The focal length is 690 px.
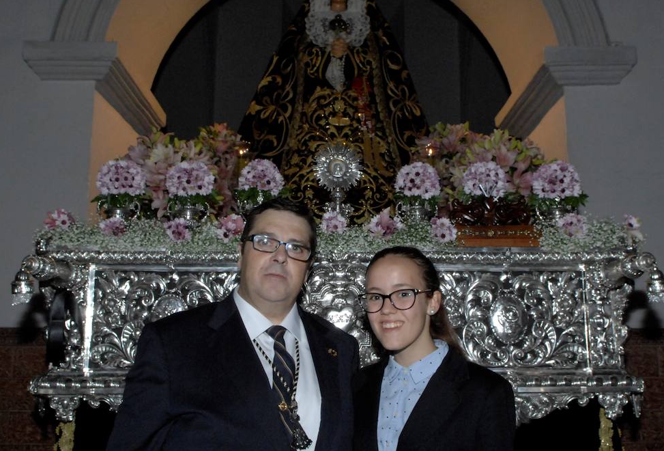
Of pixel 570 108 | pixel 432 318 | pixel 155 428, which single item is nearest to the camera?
pixel 155 428

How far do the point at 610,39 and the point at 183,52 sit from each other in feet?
24.8

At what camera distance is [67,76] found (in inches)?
209

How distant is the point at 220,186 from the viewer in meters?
3.77

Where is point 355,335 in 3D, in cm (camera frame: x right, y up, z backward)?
(11, -52, -330)

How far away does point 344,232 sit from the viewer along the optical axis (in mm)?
3454

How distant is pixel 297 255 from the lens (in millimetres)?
2513

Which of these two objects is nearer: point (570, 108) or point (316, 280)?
point (316, 280)

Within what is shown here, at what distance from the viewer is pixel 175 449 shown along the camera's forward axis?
7.56ft

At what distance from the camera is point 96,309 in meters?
3.32

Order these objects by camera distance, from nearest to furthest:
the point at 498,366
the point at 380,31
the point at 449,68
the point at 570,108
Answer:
the point at 498,366 → the point at 570,108 → the point at 380,31 → the point at 449,68

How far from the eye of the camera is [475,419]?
229 cm

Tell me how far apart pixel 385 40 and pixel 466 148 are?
116 inches

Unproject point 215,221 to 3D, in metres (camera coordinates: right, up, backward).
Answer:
(-0.58, 0.02, -3.49)

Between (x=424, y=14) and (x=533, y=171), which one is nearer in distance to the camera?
(x=533, y=171)

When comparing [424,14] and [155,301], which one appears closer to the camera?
[155,301]

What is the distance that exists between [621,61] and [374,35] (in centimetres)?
223

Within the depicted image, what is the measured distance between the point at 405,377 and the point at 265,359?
504mm

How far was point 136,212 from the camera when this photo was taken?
3.63 metres

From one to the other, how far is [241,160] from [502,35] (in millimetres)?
3262

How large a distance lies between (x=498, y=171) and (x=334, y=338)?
4.32ft

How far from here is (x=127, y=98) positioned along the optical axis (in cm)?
581

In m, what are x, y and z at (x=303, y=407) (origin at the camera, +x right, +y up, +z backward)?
(-0.10, -0.64, -2.43)
